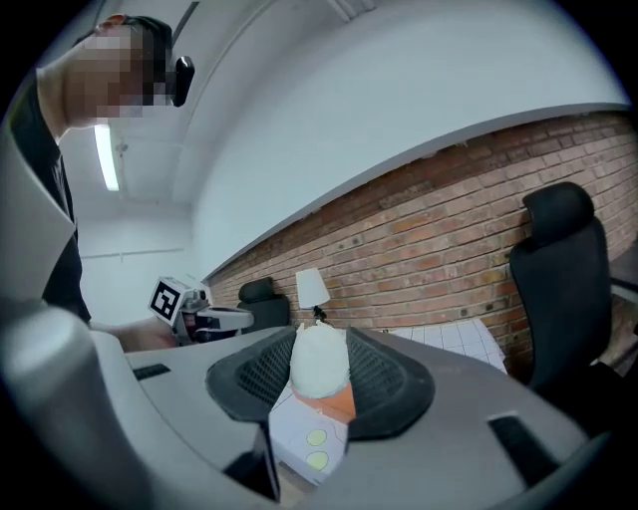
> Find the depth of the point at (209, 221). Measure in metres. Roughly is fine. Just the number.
1.69
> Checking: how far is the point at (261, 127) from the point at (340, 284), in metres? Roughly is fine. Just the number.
1.28
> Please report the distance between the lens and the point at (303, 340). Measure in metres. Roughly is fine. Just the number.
0.10
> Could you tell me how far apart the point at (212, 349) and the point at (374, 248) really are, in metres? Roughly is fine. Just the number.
0.69
